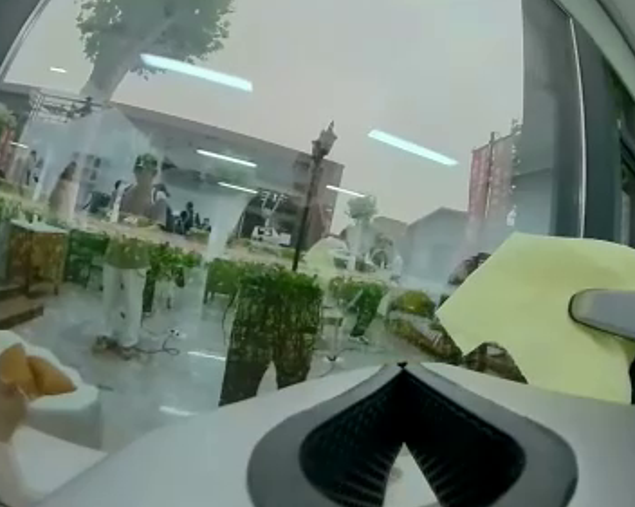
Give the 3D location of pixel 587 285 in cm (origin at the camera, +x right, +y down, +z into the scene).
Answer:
(18.5, 2.7, 13.1)

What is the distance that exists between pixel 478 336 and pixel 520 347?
3.2 cm

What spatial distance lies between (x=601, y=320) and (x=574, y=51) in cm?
136.6

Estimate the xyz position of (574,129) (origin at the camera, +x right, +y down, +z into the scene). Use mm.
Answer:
(939, -476, 660)

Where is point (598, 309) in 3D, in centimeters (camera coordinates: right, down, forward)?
(17.9, 4.2, 11.7)

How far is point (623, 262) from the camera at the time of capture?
0.12 metres

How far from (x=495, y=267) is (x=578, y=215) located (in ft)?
2.92

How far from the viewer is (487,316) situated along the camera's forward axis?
0.546ft

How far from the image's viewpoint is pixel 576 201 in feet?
2.14

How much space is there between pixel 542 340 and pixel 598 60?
1.32 meters

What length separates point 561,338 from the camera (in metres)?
0.13

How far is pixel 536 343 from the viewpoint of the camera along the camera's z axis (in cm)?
14.4

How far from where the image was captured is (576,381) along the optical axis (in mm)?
120

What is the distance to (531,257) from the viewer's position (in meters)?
0.16

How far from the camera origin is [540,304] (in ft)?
0.49

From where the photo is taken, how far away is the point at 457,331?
0.18 m
